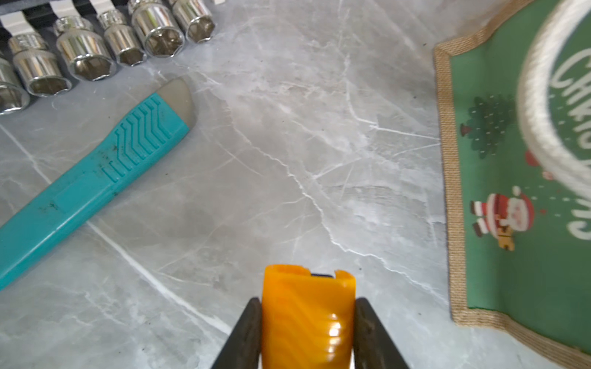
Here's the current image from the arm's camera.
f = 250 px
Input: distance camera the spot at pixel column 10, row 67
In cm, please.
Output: The spot at pixel column 10, row 67 sits about 15.3 centimeters away.
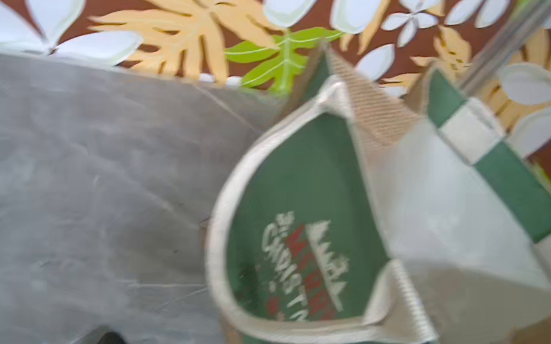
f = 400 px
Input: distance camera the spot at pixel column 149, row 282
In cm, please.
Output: The spot at pixel column 149, row 282 sits about 37.3 centimeters away.
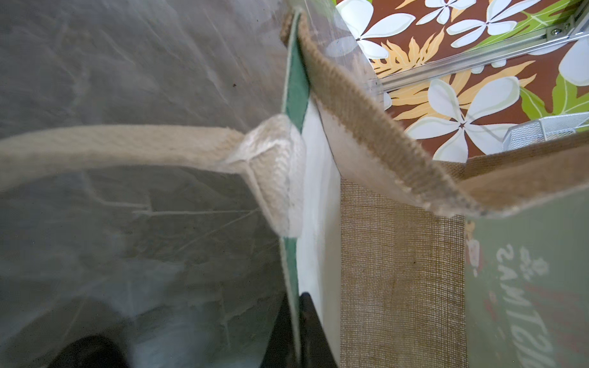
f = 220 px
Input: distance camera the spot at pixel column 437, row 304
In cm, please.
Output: The spot at pixel column 437, row 304 sits about 21.2 centimeters away.
